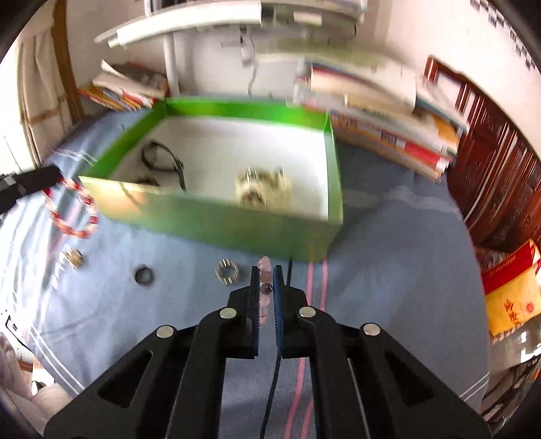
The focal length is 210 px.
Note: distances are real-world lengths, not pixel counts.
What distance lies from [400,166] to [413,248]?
16.8cm

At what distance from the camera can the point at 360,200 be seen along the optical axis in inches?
10.25

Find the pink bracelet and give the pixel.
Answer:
(264, 263)

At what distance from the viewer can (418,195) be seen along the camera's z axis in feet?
0.911

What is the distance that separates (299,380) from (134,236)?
230mm

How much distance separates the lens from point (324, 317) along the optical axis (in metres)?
0.072

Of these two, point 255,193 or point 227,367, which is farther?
point 255,193

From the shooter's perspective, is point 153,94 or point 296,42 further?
point 153,94

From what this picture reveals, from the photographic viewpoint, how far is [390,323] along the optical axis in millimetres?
166

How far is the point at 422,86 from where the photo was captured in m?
0.218

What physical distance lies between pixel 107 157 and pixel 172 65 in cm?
38.7

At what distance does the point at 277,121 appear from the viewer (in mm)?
293

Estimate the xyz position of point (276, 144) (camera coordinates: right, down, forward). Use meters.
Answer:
(0.015, -0.122, 0.322)

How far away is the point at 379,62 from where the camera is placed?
231 mm

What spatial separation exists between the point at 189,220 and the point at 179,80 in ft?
1.845

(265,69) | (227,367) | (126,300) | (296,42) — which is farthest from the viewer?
(265,69)

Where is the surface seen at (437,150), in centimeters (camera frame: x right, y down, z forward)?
(29.7, -12.0, 25.7)

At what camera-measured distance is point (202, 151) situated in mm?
308
